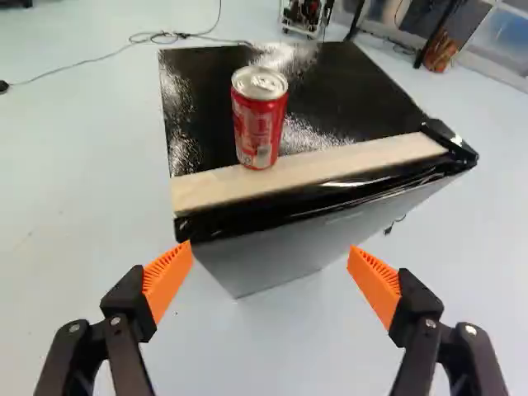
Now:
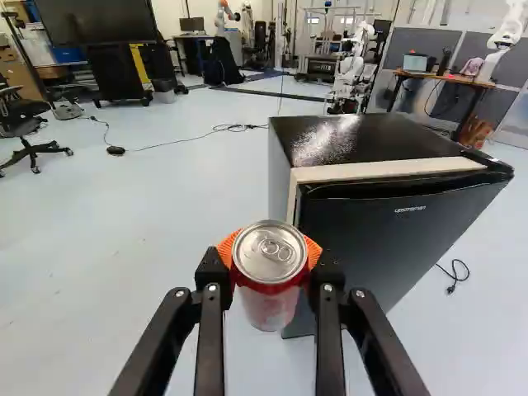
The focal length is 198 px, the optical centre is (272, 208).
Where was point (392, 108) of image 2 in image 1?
[360, 14]
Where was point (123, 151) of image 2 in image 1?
[6, 86]
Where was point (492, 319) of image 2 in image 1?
[418, 254]
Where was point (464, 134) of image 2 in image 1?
[429, 55]
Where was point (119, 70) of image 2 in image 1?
out of view
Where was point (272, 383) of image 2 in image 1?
[226, 340]
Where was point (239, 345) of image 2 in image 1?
[191, 313]
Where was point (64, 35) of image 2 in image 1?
out of view
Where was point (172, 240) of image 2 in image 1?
[97, 210]
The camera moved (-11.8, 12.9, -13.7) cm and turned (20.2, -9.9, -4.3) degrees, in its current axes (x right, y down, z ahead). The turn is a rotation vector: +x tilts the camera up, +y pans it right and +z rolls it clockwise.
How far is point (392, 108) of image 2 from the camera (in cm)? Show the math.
In image 1: (360, 14)
Lens distortion: too large to triangulate
Estimated depth ≈ 297.0 cm
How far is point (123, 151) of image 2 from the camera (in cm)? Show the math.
In image 1: (6, 86)
Lens distortion: too large to triangulate
Estimated depth ≈ 216.7 cm
